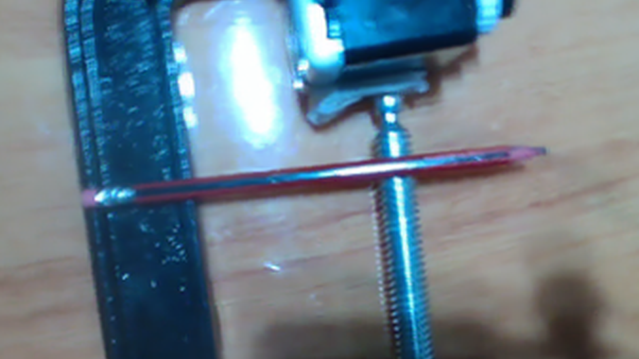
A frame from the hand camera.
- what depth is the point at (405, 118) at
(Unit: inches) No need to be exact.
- It's about 14 inches away.
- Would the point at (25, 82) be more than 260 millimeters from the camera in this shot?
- yep
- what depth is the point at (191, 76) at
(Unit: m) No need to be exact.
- Depth: 0.35 meters.
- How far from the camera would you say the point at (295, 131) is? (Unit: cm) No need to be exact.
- Maybe 36 centimeters.
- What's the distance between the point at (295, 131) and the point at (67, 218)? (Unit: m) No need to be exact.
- About 0.10 meters, straight-line.
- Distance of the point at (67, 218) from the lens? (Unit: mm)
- Around 350 millimeters.
